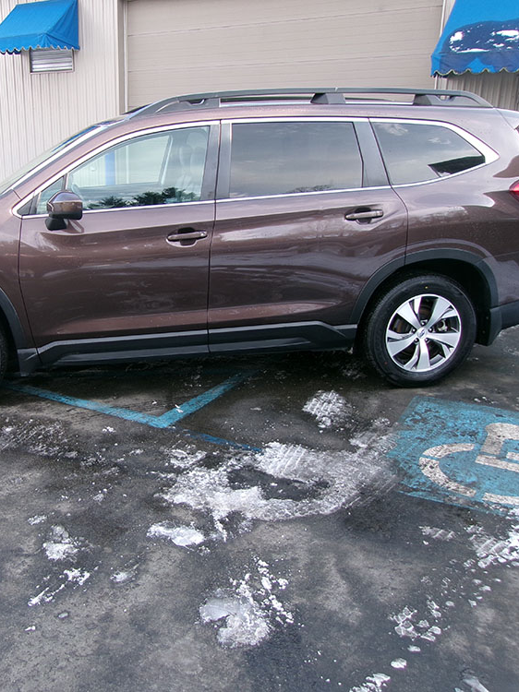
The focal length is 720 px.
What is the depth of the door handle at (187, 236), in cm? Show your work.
Edge pixels: (166, 237), (206, 237)
Real size ≈ 22.6 cm
Size in pixels = 206 - 166 = 40 px
Distance = focal length · real size / size in pixels = 720 · 22.6 / 40 = 406.8 cm
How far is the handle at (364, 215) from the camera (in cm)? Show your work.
Edge pixels: (344, 216), (383, 214)
Real size ≈ 22.4 cm
Size in pixels = √((383 - 344)² + (216 - 214)²) = 39 px
Distance = focal length · real size / size in pixels = 720 · 22.4 / 39 = 413.5 cm
